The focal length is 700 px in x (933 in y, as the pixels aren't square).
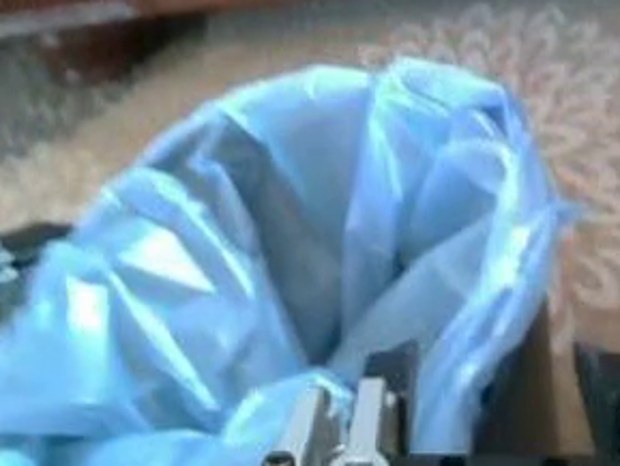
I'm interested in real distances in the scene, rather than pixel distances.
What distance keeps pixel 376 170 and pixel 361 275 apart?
1.56 inches

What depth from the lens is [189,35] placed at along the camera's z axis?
1.05 metres

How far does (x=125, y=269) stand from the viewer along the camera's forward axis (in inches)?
12.36

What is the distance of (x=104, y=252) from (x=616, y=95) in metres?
0.57

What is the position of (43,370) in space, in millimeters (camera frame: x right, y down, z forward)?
(-92, 36, 277)

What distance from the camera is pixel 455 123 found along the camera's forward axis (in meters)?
0.31

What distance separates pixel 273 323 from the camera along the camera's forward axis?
0.33 metres

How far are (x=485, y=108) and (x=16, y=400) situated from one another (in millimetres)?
201

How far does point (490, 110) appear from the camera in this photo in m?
0.31

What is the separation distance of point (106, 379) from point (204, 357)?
0.04 m

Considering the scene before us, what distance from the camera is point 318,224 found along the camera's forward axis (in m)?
0.36

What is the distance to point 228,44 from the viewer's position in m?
1.00

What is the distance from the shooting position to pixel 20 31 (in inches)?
37.84

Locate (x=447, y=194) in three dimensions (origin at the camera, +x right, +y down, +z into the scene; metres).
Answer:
(0.062, -0.013, 0.310)

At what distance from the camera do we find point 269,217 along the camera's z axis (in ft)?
1.19

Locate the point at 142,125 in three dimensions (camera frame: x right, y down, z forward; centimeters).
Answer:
(-20.3, -10.3, 92.9)
